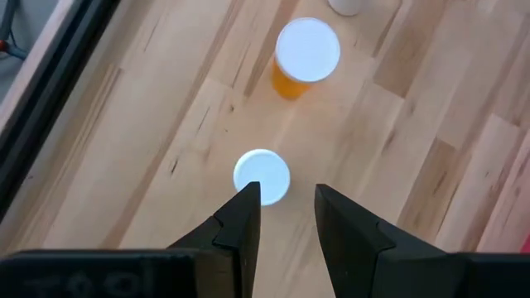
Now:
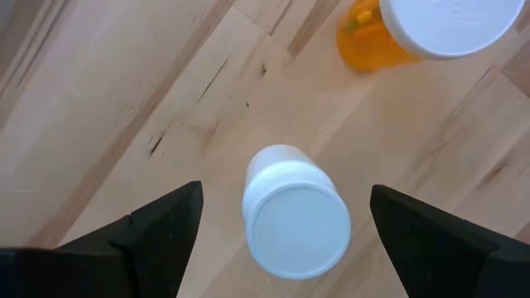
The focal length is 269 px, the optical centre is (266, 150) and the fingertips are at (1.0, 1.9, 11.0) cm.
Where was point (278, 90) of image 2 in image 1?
[243, 118]
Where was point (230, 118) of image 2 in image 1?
[217, 141]
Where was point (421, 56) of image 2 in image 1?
[305, 84]
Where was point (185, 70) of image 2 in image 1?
[186, 117]
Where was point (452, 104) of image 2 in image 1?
[349, 106]
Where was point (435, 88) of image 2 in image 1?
[336, 99]
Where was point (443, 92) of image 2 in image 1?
[342, 100]
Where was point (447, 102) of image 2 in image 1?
[346, 105]
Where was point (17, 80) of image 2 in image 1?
[83, 142]
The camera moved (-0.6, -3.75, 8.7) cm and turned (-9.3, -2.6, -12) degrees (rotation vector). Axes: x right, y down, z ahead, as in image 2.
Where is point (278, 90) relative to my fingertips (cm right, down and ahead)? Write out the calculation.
In image 1: (243, 118)
Lens distortion: small
With the camera's turn undone = (243, 118) rotated by (9.3, 2.6, 12) degrees = (267, 70)
Shift in y = 70 - 90 = -20 px
Pixels from centre = 70 - 150 = -80 px
Depth = (focal length * move down - pixels from centre * move ahead) / shift = (269 * (-3.75) - (-80) * 8.7) / (-20) = (-1008.75 - (-696)) / (-20) = -312.75 / (-20) = 15.6 cm
Right of the camera = (x - centre x) * depth / focal length = (278 - 266) * 15.6 / 269 = 0.7 cm
Down from the camera = (y - centre y) * depth / focal length = (90 - 150) * 15.6 / 269 = -3.5 cm
From the fingertips = (right, down, depth) - fingertips = (0.7, -3.5, 15.6) - (1.0, 1.9, 11.0) = (-0.3, -5.4, 4.6) cm
Between the fingers? no
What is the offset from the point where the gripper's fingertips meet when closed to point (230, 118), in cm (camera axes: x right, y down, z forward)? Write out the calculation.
In image 1: (217, 141)
Lens distortion: small
With the camera's turn undone = (217, 141) rotated by (9.3, 2.6, 12) degrees = (236, 88)
Shift in y = 88 - 118 = -30 px
Pixels from centre = 88 - 150 = -62 px
Depth = (focal length * move down - pixels from centre * move ahead) / shift = (269 * (-3.75) - (-62) * 8.7) / (-30) = (-1008.75 - (-539.4)) / (-30) = -469.35 / (-30) = 15.6 cm
Right of the camera = (x - centre x) * depth / focal length = (230 - 266) * 15.6 / 269 = -2.1 cm
Down from the camera = (y - centre y) * depth / focal length = (118 - 150) * 15.6 / 269 = -1.9 cm
From the fingertips = (right, down, depth) - fingertips = (-2.1, -1.9, 15.6) - (1.0, 1.9, 11.0) = (-3.1, -3.8, 4.6) cm
Between the fingers? no
